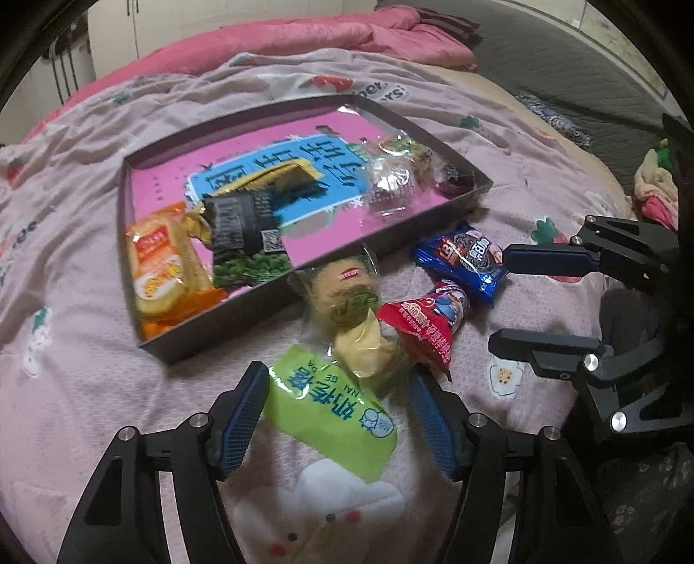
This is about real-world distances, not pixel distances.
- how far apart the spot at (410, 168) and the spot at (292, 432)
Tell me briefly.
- My estimate is 19.1 centimetres.
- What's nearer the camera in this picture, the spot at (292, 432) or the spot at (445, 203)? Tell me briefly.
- The spot at (292, 432) is nearer.
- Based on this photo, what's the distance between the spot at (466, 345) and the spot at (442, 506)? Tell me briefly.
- About 10.2 centimetres apart.
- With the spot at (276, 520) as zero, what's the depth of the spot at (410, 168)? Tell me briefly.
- The spot at (410, 168) sits 8.9 centimetres further back.
